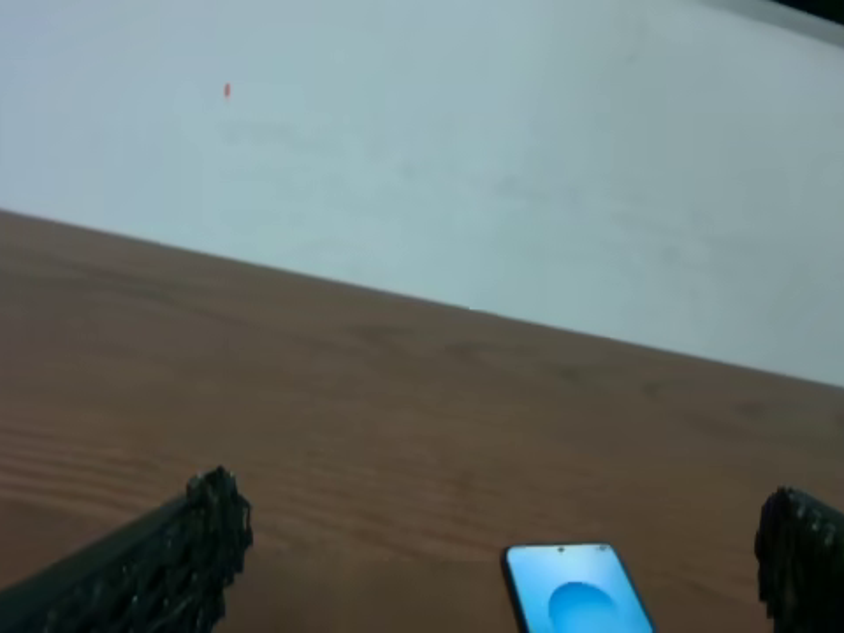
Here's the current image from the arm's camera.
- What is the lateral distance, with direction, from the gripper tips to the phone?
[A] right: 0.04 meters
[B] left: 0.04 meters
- [A]
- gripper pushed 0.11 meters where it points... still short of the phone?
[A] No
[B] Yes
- [B]
